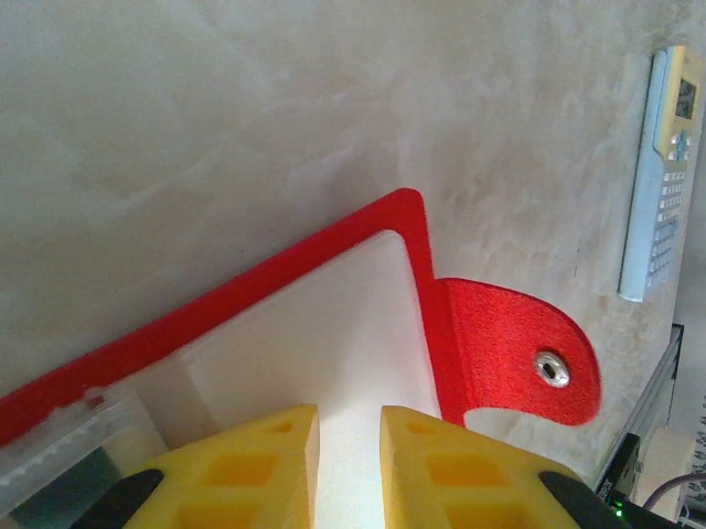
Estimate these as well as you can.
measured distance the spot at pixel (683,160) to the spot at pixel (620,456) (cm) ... 27.1
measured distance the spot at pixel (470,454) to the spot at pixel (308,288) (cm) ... 4.5
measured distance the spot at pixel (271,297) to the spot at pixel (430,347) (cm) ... 5.6
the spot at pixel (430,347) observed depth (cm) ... 12.4
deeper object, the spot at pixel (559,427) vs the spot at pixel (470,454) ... spot at pixel (559,427)
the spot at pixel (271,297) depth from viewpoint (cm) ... 8.8
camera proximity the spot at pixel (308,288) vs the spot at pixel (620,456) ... spot at pixel (308,288)
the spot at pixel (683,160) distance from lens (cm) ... 30.2
